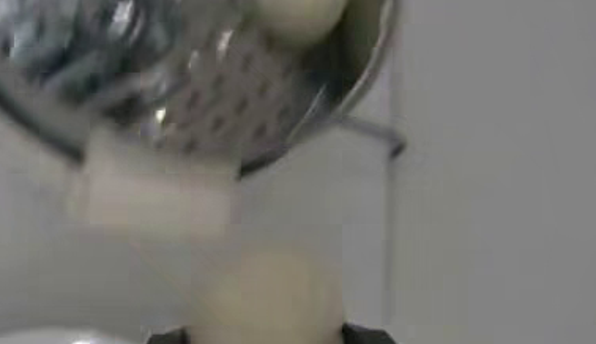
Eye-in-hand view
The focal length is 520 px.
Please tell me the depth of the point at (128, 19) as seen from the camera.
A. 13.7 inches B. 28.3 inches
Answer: A.
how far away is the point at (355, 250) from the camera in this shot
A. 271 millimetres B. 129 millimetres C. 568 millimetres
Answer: C.
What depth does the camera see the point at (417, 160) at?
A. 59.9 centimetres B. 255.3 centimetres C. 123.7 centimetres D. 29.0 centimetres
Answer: A.
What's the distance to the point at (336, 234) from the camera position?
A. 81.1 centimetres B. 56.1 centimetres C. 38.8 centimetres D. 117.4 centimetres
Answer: B.
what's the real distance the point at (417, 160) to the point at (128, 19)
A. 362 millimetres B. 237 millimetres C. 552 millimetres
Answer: A.
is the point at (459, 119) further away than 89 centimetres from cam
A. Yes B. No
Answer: B.
